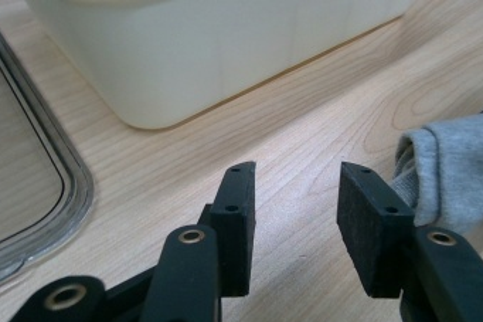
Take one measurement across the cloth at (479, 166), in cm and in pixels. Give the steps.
Physical size ≈ 4.5 cm
Edge pixels: (479, 115), (479, 221)
Apparent size = 221 − 115 = 106 px
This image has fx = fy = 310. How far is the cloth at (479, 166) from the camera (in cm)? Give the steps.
Depth = focal length × physical size / apparent size = 310 × 4.5 / 106 = 13.2 cm
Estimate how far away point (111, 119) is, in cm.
18.3
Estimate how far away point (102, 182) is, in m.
0.154
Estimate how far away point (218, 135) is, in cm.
17.8
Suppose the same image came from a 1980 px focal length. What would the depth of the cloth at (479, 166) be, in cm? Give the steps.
Depth = focal length × physical size / apparent size = 1980 × 4.5 / 106 = 84.1 cm
